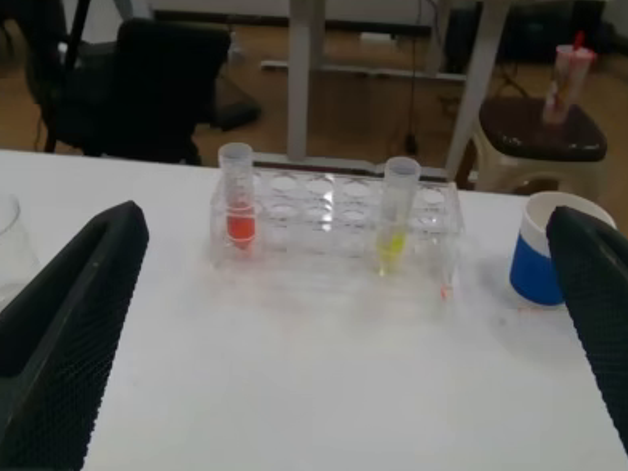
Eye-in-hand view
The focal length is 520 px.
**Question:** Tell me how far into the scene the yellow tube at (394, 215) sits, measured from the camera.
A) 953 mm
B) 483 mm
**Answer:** B

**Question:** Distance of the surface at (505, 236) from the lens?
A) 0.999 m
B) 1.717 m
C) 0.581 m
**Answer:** C

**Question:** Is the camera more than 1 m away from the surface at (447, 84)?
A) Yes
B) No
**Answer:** A

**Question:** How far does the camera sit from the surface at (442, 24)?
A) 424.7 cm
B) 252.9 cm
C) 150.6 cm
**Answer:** B

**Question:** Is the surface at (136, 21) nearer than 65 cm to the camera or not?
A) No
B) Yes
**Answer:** A

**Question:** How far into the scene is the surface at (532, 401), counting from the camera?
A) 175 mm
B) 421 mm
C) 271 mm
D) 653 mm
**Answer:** B

